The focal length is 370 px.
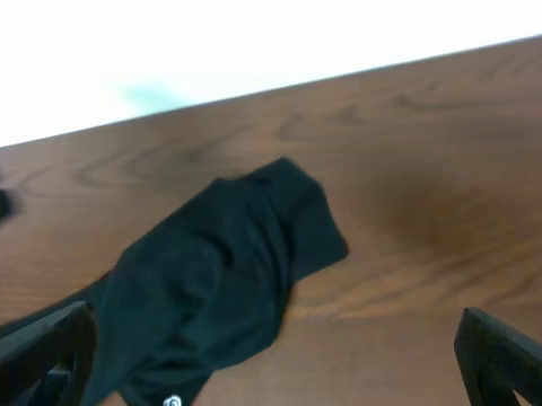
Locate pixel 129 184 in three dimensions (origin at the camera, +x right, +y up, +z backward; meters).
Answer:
(-0.211, 0.028, -0.549)

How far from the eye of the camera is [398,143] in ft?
1.50

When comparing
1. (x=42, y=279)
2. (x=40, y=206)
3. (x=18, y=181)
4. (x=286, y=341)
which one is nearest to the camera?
(x=286, y=341)

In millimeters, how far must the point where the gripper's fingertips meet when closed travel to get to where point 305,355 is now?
298

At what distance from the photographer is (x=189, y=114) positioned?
1.930 feet

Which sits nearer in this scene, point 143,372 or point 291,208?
point 143,372

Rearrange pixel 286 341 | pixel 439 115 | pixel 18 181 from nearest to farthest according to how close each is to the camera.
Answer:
pixel 286 341
pixel 439 115
pixel 18 181

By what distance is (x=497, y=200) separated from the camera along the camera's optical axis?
390mm

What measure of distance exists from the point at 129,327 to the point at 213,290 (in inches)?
3.87

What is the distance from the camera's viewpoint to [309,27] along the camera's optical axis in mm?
476

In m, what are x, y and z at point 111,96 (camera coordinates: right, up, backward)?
(-0.252, 0.169, -0.580)

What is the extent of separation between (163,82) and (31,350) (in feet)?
1.77

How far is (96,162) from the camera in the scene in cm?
59.1

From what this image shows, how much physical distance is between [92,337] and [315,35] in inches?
18.86

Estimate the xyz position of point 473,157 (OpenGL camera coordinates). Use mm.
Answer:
(236, 53, -421)

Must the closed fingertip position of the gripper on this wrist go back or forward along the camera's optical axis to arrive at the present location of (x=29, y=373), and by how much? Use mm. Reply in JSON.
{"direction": "back", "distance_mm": 21}

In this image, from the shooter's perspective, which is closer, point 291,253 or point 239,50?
point 291,253

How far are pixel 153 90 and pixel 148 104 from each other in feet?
0.10

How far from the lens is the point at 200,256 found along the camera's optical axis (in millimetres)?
413

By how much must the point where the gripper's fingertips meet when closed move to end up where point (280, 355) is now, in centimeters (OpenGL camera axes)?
(0.9, -12.1, -27.7)

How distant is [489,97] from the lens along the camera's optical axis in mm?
455

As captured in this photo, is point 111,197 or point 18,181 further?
point 18,181

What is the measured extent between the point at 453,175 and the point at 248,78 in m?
0.32

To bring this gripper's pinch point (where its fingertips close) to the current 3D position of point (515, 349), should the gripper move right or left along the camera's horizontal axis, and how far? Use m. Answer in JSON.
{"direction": "right", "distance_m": 0.047}

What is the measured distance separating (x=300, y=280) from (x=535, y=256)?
23.5 centimetres

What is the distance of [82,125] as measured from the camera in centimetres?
63.6

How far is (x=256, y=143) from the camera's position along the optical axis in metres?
0.52
